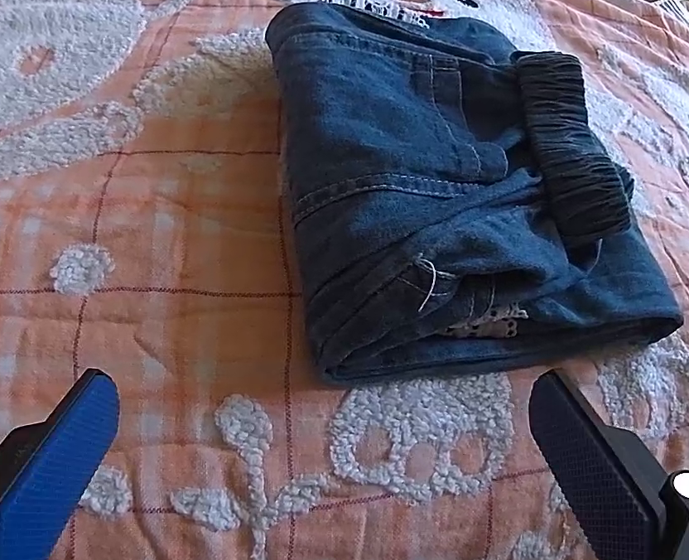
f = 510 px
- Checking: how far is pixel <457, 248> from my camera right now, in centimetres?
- 15.4 centimetres
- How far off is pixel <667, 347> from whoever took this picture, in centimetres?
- 22.4 centimetres
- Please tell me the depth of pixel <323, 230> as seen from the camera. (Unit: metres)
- 0.168 metres
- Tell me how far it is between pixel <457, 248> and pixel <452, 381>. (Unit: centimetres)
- 6.4 centimetres
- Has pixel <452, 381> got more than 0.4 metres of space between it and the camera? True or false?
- False
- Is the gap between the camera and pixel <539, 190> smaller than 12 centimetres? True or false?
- False
